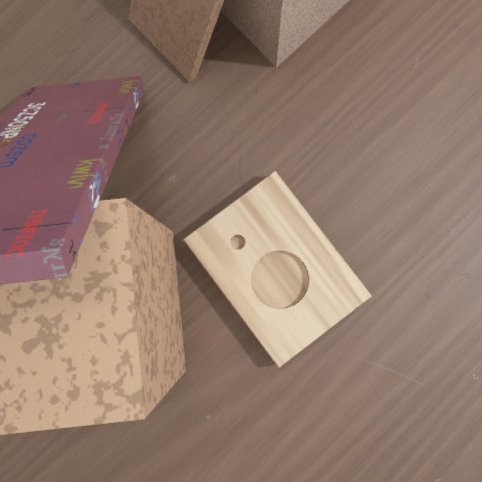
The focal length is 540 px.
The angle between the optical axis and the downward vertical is 5 degrees.
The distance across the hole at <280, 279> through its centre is 3 centimeters.
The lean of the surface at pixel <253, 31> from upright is 0 degrees.
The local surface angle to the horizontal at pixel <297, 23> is 90 degrees.
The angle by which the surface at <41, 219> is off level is 54 degrees.
